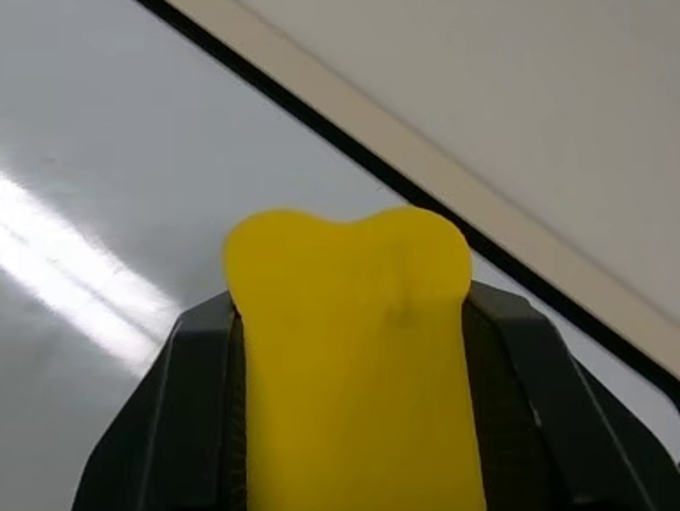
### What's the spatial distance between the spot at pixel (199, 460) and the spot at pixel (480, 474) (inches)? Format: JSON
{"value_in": 1.4}

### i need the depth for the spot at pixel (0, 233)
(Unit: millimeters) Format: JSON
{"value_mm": 136}

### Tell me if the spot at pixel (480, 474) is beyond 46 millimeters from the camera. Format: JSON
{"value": true}

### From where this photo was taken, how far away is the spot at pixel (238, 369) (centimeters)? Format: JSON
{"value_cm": 8.1}

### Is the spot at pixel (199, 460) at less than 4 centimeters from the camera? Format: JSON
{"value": false}

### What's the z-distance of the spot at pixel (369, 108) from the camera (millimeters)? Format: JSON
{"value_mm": 160}

